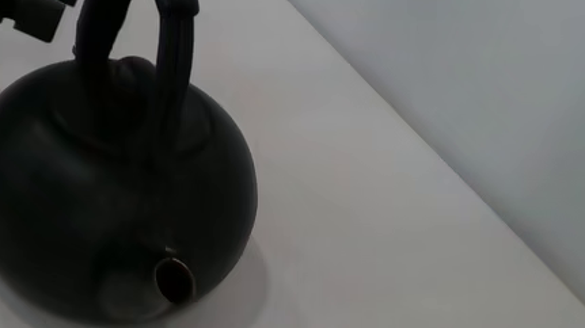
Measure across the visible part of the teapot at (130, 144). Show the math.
Physical span ≈ 11.5 cm
Opposite edges: (35, 70), (248, 236)
Span in pixels = √((248 − 35)² + (236 − 70)²) = 270 px
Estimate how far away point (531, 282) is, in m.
0.45
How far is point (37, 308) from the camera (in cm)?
35.3
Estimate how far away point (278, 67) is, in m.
0.58
